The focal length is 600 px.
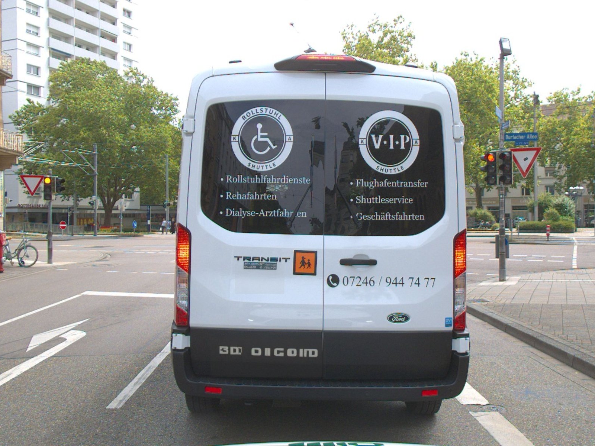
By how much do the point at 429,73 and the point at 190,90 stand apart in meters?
1.55

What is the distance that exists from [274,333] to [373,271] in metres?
0.73

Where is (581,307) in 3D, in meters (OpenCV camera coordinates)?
(4.46, 1.27, 9.38)

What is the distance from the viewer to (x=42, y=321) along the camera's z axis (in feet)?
31.6

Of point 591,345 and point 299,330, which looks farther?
point 591,345

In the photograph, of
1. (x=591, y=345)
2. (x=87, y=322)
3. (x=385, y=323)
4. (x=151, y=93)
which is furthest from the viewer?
(x=151, y=93)

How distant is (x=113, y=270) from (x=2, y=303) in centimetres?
707

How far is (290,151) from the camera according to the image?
3.79 m

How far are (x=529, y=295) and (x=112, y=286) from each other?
9.49 metres

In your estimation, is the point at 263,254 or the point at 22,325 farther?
the point at 22,325

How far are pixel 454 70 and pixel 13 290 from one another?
43.5 ft

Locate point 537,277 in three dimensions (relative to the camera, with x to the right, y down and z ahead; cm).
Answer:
(641, 138, 1597)

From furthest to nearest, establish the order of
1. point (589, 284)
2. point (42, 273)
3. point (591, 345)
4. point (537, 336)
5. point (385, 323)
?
point (42, 273), point (589, 284), point (537, 336), point (591, 345), point (385, 323)

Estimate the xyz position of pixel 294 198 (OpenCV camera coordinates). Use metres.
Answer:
(-0.02, -0.15, 3.78)

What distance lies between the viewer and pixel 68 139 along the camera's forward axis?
77.0 meters

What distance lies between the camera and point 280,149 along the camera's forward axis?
391 cm

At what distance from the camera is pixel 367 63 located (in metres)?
3.90

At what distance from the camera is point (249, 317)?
3.75 meters

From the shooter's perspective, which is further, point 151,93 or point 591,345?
point 151,93

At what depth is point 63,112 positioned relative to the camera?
75193 millimetres

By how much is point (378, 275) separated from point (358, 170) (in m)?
0.65

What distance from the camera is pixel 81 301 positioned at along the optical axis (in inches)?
476

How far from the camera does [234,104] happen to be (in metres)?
3.80
